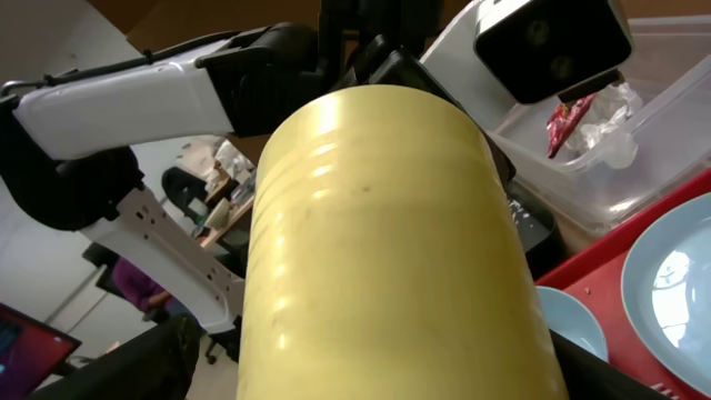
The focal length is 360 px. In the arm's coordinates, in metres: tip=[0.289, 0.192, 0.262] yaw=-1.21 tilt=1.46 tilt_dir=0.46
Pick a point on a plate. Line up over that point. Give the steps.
Plate: at (668, 262)
Going straight down, the gripper lands at: (351, 331)
Error right in the image ≈ 0.120 m
Error up in the image ≈ 0.164 m
Image right, in the arm's axes = (cos(yaw), sin(yaw)) = (cos(-1.21), sin(-1.21)) = (0.353, -0.936)
Image up, in the arm's axes = (-sin(yaw), cos(yaw)) = (0.936, 0.353)
Move = error right × image right + error up × image up = 0.120 × (0.353, -0.936) + 0.164 × (0.936, 0.353) = (0.196, -0.054) m
New position = tip + move = (0.289, 0.192) + (0.196, -0.054) = (0.485, 0.138) m
Distance to move = √(0.196² + (-0.054)²) = 0.203 m
Already lined up (within 0.02 m)? 0.203 ≥ 0.02, so no
